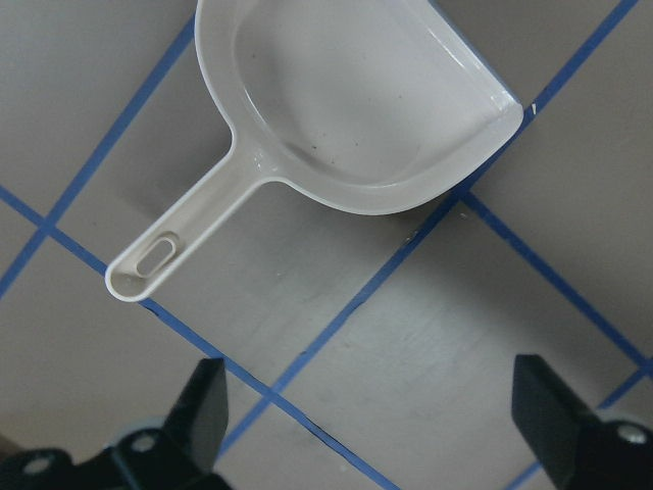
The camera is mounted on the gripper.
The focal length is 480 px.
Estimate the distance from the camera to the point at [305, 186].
~326 mm.
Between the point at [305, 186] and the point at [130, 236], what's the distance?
~164 mm.
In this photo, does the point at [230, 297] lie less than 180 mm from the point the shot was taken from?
No.
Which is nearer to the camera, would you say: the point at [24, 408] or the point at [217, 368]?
The point at [217, 368].
